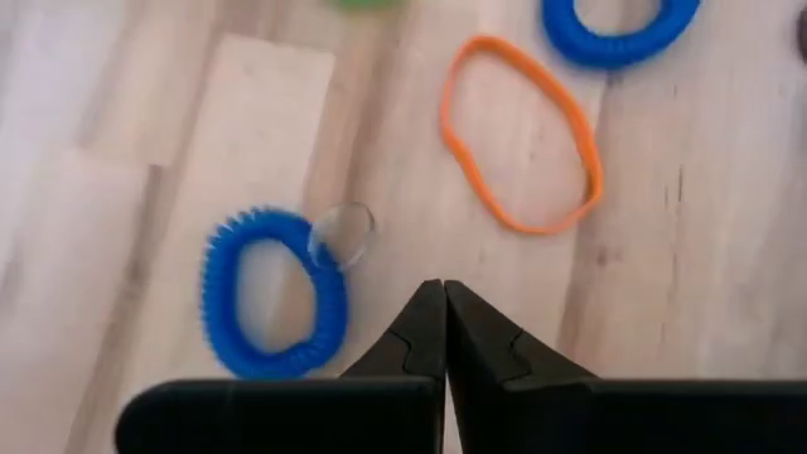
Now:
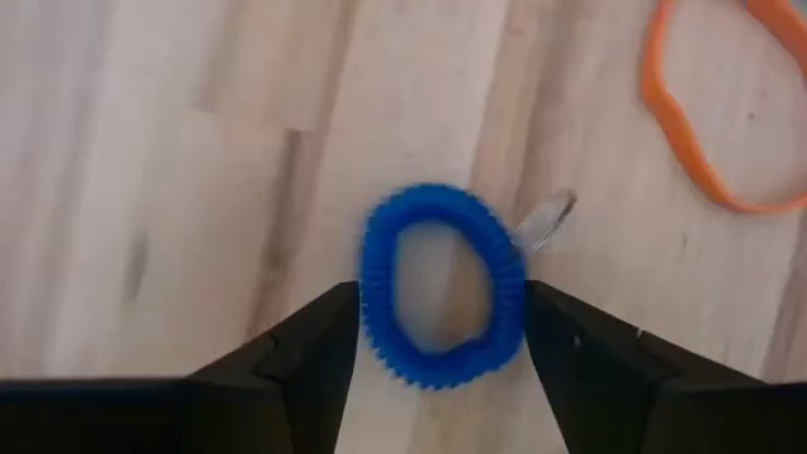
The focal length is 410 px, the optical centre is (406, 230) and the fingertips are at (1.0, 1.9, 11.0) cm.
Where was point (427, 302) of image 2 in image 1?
[264, 308]
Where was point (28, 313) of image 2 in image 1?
out of view
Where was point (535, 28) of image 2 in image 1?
[354, 85]
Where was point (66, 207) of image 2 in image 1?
out of view
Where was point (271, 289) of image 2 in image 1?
[129, 295]
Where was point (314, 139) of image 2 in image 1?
[172, 174]
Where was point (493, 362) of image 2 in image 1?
[318, 361]
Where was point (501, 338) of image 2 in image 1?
[319, 338]
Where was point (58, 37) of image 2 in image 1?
out of view
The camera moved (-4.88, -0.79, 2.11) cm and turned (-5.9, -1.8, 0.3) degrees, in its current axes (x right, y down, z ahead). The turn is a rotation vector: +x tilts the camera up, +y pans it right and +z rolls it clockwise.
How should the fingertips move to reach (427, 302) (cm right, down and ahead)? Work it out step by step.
Same point in image 1: (264, 308)
Lens distortion: small
With the camera's turn undone = (264, 308) rotated by (5.9, 1.8, -0.3) degrees = (280, 265)
Parallax in x = 280 - 427 = -147 px
Pixels from centre = 280 - 406 = -126 px
Depth = (focal length * move right - pixels from centre * move ahead) / parallax = (410 * (-4.88) - (-126) * 2.11) / (-147) = (-2000.8 - (-265.86)) / (-147) = -1734.94 / (-147) = 11.8 cm
Right of the camera = (x - centre x) * depth / focal length = (427 - 406) * 11.8 / 410 = 0.6 cm
Down from the camera = (y - centre y) * depth / focal length = (302 - 230) * 11.8 / 410 = 2.1 cm
From the fingertips = (right, down, depth) - fingertips = (0.6, 2.1, 11.8) - (1.0, 1.9, 11.0) = (-0.4, 0.2, 0.8) cm
Is that point where the fingertips would close? maybe
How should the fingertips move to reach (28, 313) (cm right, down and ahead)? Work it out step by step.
Same point in image 1: out of view, so can't triangulate
Depth by eye: about 12.2 cm
Right of the camera: about -11.4 cm
Down from the camera: about 2.5 cm
From the fingertips = (right, down, depth) - fingertips = (-11.4, 2.5, 12.2) - (1.0, 1.9, 11.0) = (-12.4, 0.6, 1.2) cm
Is that point where the fingertips would close? no
